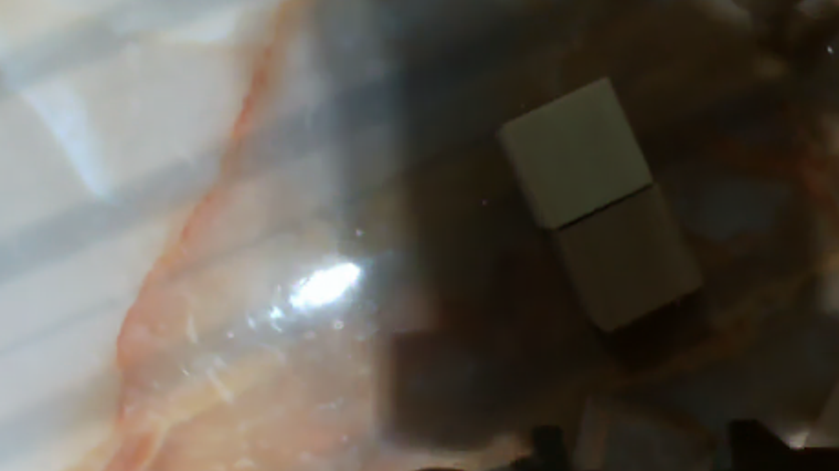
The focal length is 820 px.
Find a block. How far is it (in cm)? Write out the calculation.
Pixel: (573, 150)
Opposite edges: (520, 181), (631, 129)
Apparent size = √((631 − 520)² + (181 − 129)²) = 123 px
Actual size ≈ 3.1 cm
Distance from the camera = focal length × actual size ÷ apparent size = 820 × 3.1 ÷ 123 = 20.7 cm
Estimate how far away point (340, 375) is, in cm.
23.7
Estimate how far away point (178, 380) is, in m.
0.23
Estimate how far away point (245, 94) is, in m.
0.23
